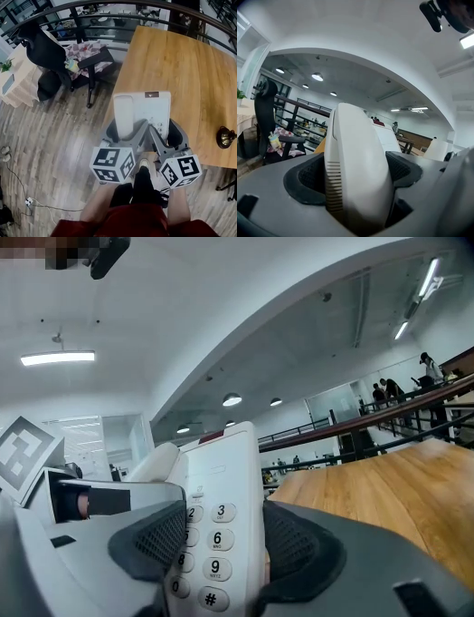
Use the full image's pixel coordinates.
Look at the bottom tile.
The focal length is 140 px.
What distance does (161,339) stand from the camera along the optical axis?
2.27 metres

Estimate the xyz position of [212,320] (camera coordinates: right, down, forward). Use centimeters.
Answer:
(-26.8, -130.4, 143.4)

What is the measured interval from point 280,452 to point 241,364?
495.2 cm

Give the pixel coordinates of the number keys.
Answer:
(217, 569)

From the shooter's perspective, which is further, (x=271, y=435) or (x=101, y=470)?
(x=271, y=435)

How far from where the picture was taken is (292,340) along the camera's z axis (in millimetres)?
3701

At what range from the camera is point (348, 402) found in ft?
17.05

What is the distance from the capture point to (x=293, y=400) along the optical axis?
630.4 centimetres

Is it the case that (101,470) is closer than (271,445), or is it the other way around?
(271,445)

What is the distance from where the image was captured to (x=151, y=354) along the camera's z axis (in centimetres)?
259.9

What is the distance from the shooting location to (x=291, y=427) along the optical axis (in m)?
6.35

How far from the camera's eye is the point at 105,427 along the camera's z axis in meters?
2.31

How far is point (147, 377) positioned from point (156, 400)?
2.752 feet

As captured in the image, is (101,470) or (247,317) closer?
(247,317)

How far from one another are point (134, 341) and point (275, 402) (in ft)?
17.15

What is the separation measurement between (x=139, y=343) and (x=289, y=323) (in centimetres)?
359.7

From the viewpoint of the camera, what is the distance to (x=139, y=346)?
2.31 m

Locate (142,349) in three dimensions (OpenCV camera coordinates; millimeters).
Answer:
(-2069, -1763, 2432)
